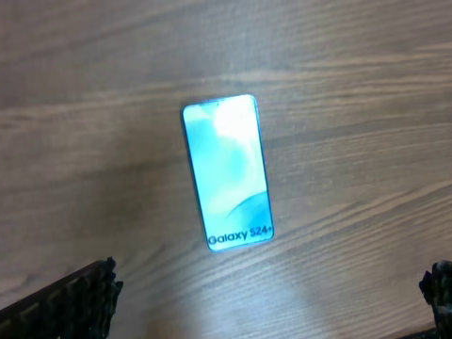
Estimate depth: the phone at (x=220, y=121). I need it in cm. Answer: The z-distance from the camera to the phone at (x=220, y=121) is 30.7cm.
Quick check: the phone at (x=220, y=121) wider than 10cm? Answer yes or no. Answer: No
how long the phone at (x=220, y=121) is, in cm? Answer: In real life, the phone at (x=220, y=121) is about 15.8cm long.
